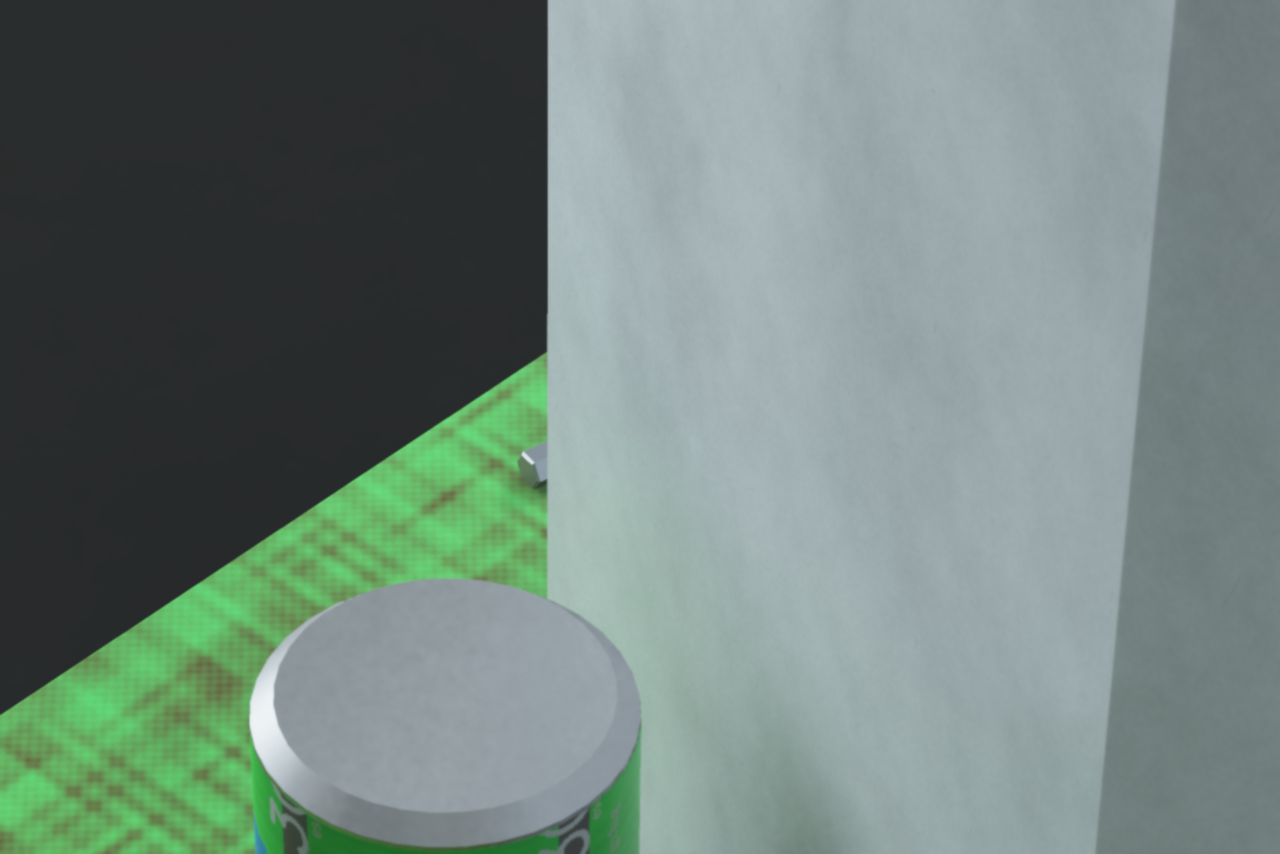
What distance is there between the point at (225, 490) and the point at (2, 664)?
Options: 6.5 cm | 13.3 cm | 54.7 cm | 26.9 cm
Answer: 13.3 cm
I'm wondering how far the point at (558, 660) is from the point at (401, 599).
Options: 6.3 cm | 3.1 cm
Answer: 3.1 cm
Guess how far the point at (558, 660) is from the lens.
Options: 89.7 cm | 46.3 cm | 23.9 cm
Answer: 89.7 cm
I want to know how far the point at (61, 187) is from the point at (849, 776).
Options: 146.2 cm | 685.0 cm | 316.5 cm
Answer: 146.2 cm
